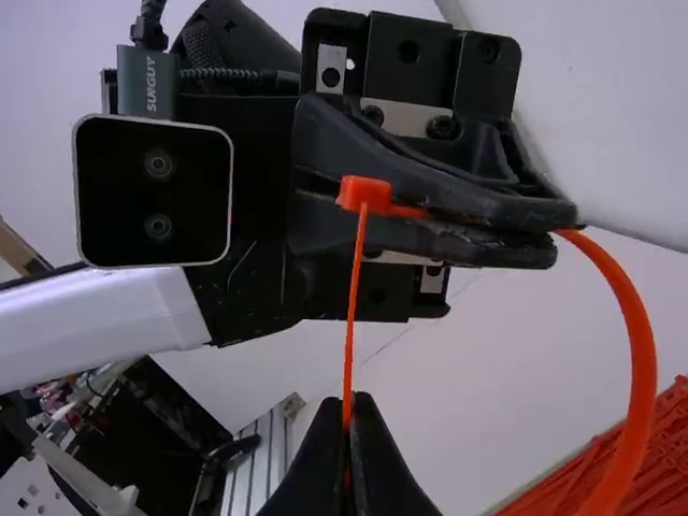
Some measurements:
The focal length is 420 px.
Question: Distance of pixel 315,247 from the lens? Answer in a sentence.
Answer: Pixel 315,247 is at a depth of 11.3 centimetres.

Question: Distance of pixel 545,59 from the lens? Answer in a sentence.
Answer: Pixel 545,59 is at a depth of 60.0 centimetres.

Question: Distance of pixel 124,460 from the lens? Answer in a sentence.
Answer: Pixel 124,460 is at a depth of 177.6 centimetres.

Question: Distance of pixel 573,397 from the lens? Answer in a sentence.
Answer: Pixel 573,397 is at a depth of 49.3 centimetres.

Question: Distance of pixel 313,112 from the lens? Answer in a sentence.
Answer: Pixel 313,112 is at a depth of 11.2 centimetres.

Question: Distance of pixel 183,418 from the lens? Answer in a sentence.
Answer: Pixel 183,418 is at a depth of 203.7 centimetres.

